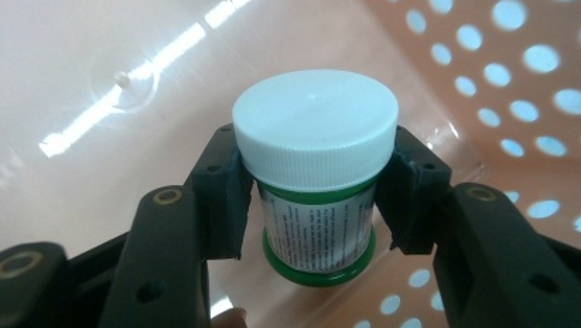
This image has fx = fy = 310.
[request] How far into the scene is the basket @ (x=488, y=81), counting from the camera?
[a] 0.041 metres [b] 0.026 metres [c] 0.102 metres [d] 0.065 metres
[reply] c
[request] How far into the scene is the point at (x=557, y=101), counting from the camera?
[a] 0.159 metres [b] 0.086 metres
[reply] b
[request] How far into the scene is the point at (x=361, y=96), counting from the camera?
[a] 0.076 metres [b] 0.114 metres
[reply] a
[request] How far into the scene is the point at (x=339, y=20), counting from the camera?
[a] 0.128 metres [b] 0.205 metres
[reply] a
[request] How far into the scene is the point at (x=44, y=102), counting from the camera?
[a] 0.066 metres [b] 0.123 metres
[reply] b
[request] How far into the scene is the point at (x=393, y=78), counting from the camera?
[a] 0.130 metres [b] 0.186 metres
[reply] a
